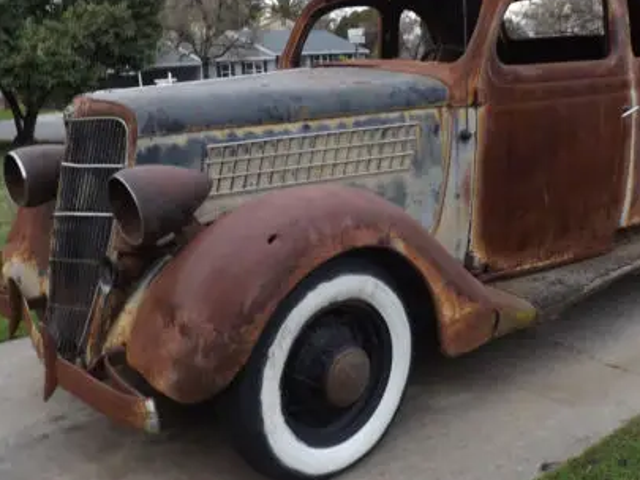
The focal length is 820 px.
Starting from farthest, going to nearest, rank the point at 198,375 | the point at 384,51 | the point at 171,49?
the point at 171,49
the point at 384,51
the point at 198,375

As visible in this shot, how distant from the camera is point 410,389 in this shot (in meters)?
3.60

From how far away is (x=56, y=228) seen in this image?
120 inches

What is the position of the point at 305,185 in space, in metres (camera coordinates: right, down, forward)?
(-0.05, -0.20, 2.99)

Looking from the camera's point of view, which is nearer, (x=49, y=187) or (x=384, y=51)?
(x=49, y=187)

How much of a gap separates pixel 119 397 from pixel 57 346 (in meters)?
0.55

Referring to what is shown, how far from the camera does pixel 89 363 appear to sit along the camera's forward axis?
277cm

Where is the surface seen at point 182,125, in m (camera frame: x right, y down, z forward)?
(-0.47, -0.39, 2.82)

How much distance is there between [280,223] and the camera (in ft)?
8.54

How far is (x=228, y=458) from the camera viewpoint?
308 cm

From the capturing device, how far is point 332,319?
2878 millimetres

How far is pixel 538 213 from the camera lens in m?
3.78

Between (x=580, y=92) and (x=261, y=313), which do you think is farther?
(x=580, y=92)

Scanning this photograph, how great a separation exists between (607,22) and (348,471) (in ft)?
8.60

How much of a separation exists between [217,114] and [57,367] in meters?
1.01

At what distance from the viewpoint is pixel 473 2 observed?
12.6 feet

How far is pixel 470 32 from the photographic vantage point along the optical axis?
394 centimetres

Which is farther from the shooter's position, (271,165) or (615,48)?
(615,48)

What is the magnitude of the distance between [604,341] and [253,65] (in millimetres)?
38772

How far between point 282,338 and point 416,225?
2.19ft

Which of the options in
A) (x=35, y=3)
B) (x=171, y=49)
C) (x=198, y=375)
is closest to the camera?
(x=198, y=375)

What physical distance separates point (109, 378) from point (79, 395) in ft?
0.38

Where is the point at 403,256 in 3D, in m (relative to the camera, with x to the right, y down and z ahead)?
(0.30, 0.06, 2.88)
